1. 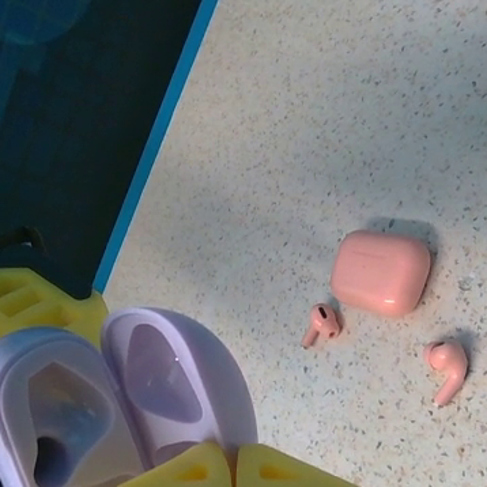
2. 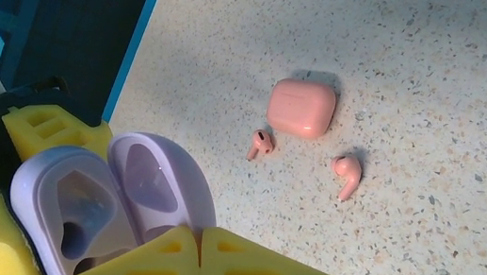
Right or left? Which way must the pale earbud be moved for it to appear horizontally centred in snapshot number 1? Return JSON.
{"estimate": "left"}
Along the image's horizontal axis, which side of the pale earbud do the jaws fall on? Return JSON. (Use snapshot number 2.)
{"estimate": "left"}
